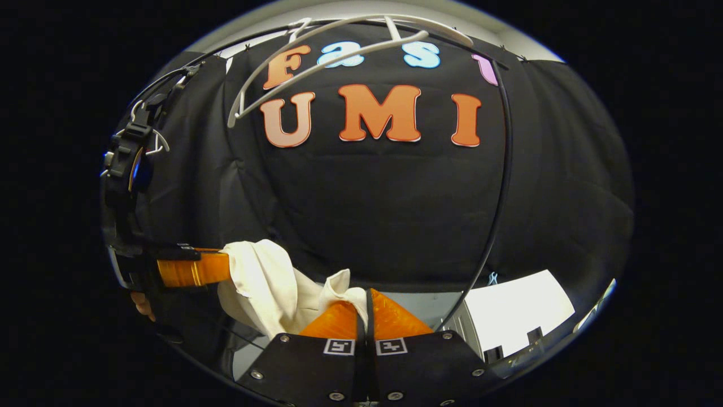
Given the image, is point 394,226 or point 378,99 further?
point 394,226

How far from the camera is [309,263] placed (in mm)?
1061

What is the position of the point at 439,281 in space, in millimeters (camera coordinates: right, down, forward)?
(513, 556, 1031)

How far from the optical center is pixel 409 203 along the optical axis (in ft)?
2.803

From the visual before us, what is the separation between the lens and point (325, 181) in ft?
2.811

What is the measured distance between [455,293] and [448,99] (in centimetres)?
139.1

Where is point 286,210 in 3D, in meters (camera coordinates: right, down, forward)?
(-0.427, 0.013, 0.952)

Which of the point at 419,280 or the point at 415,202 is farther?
the point at 419,280

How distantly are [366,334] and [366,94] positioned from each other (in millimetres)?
924

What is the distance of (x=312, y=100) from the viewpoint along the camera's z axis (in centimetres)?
72.2

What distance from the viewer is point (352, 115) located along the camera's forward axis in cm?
73.8

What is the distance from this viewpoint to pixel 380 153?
78.6 centimetres

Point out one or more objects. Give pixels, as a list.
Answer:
- white hanger [339, 45]
- thin black cable [503, 186]
- garment [339, 286]

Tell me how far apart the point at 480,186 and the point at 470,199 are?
0.100m

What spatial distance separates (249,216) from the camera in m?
0.908

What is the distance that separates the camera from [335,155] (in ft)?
2.648

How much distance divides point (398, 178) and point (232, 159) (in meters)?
0.928

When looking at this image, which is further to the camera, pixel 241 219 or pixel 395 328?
pixel 241 219
